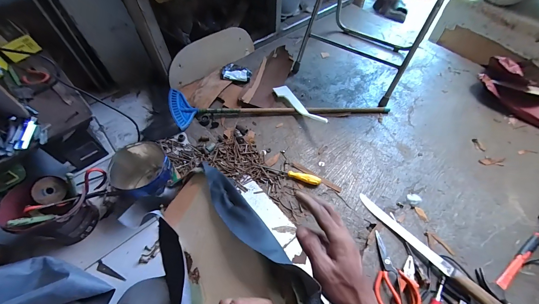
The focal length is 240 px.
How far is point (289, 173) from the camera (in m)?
0.793
